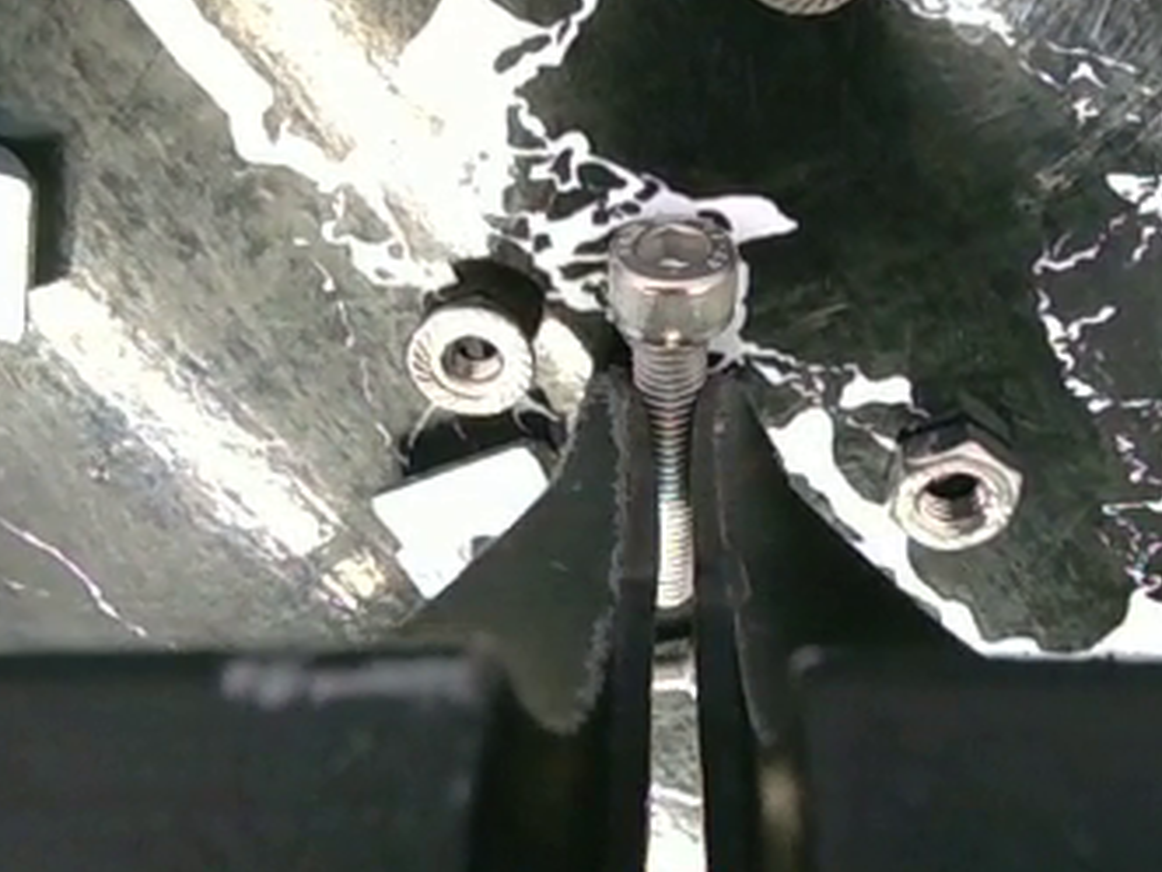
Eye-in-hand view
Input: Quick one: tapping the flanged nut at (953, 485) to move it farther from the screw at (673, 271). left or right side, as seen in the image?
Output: left
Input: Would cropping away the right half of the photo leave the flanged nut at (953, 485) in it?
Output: no
